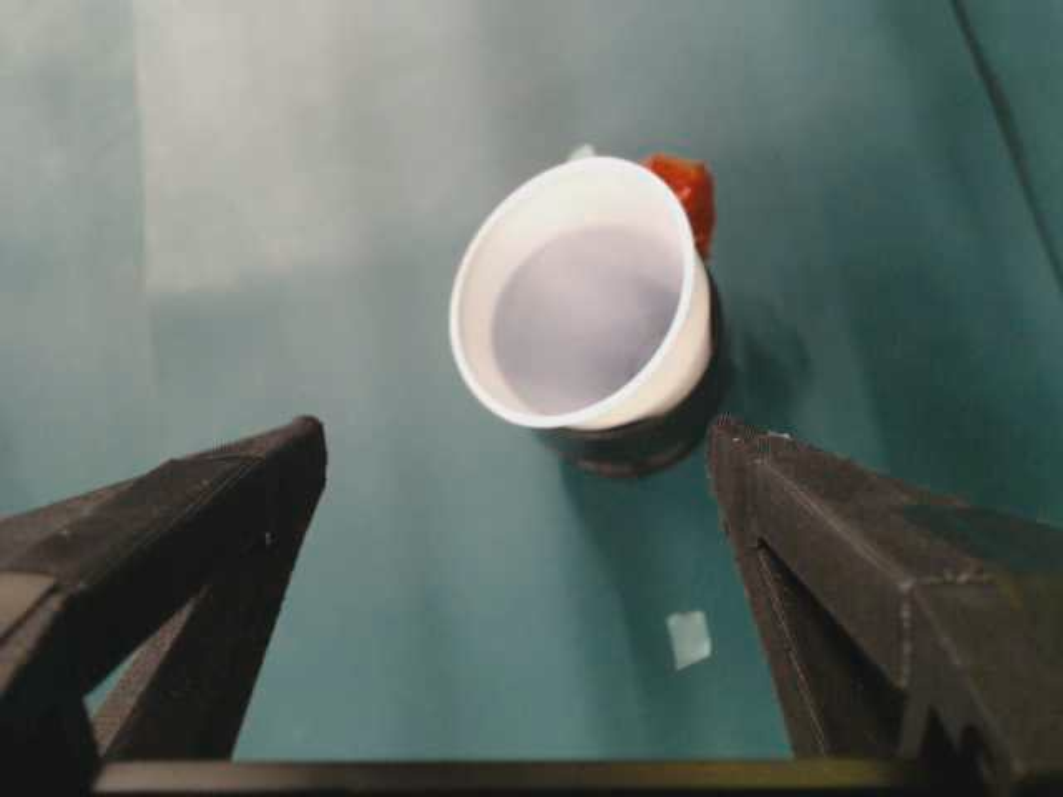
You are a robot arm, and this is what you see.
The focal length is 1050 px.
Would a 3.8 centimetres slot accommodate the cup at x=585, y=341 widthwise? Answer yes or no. No
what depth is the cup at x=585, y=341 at 358 millimetres
